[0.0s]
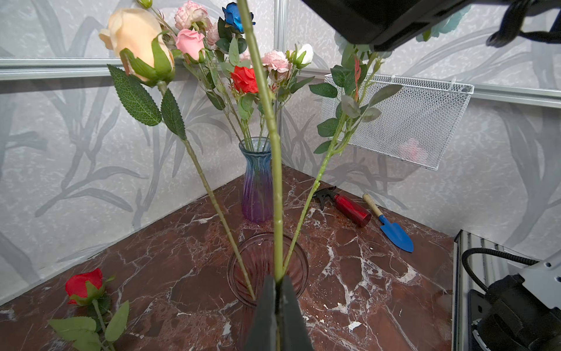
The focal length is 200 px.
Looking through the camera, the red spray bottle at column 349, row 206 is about 614 millimeters away.
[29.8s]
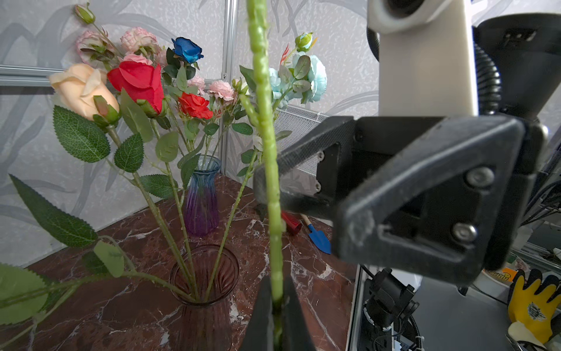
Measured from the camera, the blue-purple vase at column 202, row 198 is 582 millimeters away.
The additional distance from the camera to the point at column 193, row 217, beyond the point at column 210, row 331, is 289 millimeters.
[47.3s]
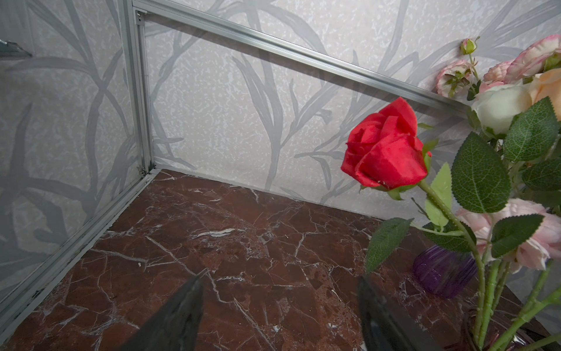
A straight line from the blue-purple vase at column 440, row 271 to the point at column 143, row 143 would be 858 millimeters long.
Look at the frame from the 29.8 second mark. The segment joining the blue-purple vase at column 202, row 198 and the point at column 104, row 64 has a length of 376 millimeters.
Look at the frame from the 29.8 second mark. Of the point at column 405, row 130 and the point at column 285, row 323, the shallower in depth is the point at column 285, row 323.
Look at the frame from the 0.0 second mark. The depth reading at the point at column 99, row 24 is 396 millimeters.
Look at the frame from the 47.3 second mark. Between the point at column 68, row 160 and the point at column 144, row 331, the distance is 502 millimeters.
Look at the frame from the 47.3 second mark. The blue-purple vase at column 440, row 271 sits 490 millimeters from the camera.
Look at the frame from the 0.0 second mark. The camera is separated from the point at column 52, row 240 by 443 millimeters.
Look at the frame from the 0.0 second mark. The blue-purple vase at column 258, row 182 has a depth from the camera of 538 millimeters.
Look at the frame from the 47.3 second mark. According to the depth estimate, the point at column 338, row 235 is 583 millimeters from the camera.
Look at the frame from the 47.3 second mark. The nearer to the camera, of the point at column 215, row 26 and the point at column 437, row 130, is the point at column 215, row 26.
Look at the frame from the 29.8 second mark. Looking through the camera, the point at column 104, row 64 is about 460 millimeters away.
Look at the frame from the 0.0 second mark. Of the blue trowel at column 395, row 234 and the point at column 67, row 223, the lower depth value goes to the point at column 67, row 223.
